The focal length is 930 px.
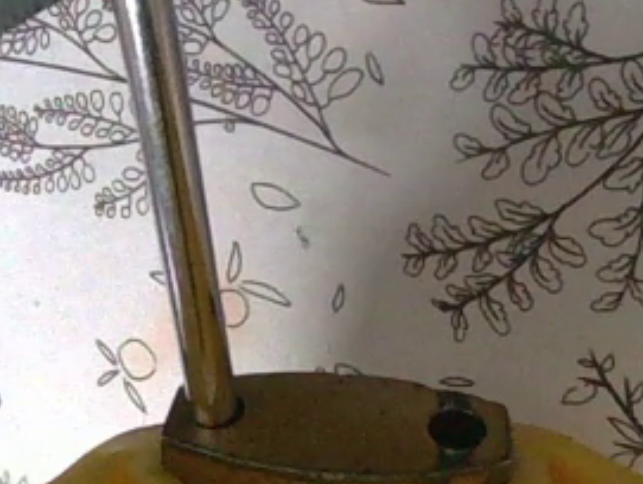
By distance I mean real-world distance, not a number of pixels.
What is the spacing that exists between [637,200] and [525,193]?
0.012 m

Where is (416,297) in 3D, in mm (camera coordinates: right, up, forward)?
(11, -6, 108)

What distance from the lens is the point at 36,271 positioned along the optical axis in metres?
0.131

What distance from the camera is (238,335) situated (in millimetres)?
119

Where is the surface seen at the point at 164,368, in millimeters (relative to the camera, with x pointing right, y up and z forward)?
(-21, -16, 124)

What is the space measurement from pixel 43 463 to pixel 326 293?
52 millimetres

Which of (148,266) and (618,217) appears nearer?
(618,217)

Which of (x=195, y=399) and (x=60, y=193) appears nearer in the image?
(x=195, y=399)

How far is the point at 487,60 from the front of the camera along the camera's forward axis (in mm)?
100

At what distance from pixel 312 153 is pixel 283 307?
2.0 cm

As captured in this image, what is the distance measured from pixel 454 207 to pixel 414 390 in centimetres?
2.2

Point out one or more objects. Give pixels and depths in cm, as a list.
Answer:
- silvery shackle (143,46): 6.8 cm

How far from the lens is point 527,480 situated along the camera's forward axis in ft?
0.269

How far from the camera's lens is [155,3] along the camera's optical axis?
67 millimetres

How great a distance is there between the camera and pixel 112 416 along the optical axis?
129mm

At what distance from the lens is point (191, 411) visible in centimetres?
8.9

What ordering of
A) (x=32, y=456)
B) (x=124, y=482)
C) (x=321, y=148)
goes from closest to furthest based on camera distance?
(x=124, y=482) < (x=321, y=148) < (x=32, y=456)

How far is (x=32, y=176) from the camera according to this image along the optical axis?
128 millimetres
